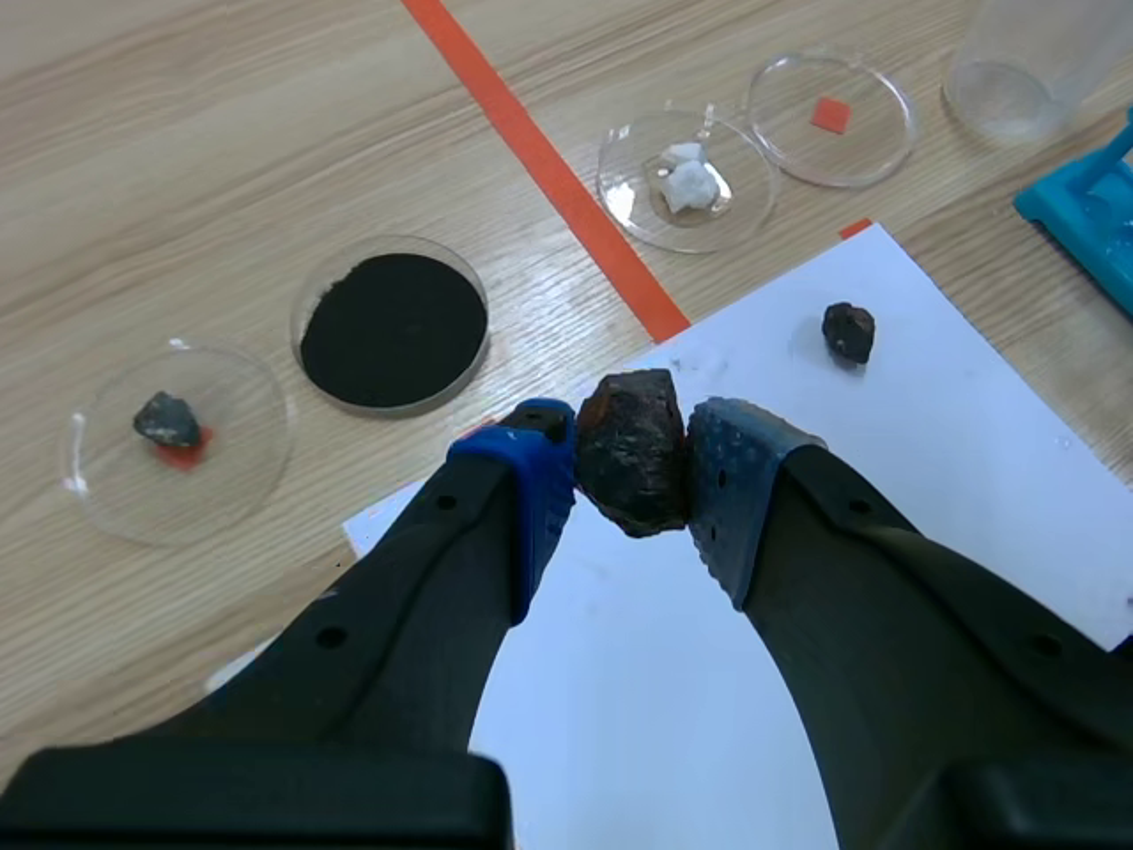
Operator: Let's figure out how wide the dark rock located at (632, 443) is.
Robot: 0.9 inches.
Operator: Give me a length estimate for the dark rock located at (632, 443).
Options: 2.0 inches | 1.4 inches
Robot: 1.4 inches
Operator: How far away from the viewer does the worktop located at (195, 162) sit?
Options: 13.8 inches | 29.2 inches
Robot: 13.8 inches
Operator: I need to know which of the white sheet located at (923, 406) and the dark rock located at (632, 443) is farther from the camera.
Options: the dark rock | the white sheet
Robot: the white sheet
